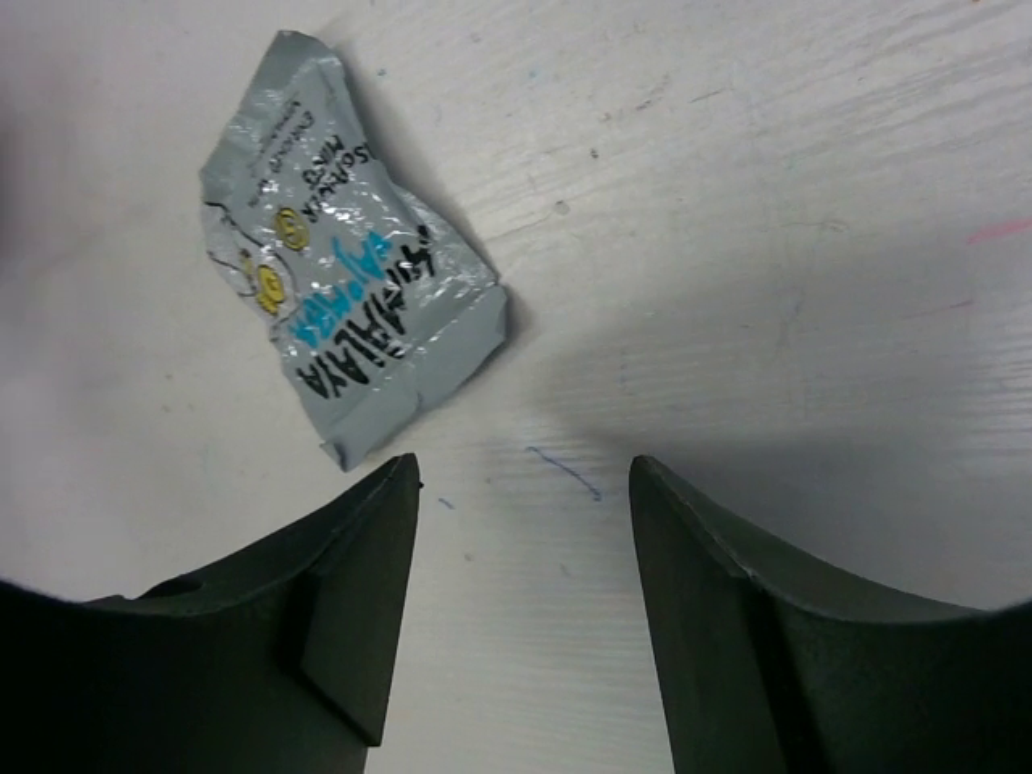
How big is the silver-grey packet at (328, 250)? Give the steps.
Physical size ~ 10.5 cm
Edges: (232, 118), (439, 402)
Size in pixels = sqrt((439 - 232)**2 + (402 - 118)**2) = 351 px
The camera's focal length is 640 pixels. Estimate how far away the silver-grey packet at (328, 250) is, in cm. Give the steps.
Depth = focal length * physical size / size in pixels = 640 * 10.5 / 351 = 19.1 cm
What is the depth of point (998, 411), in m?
0.114
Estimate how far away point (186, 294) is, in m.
0.235
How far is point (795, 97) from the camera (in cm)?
11.8
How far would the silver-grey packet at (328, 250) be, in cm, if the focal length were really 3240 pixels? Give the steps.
Depth = focal length * physical size / size in pixels = 3240 * 10.5 / 351 = 96.9 cm
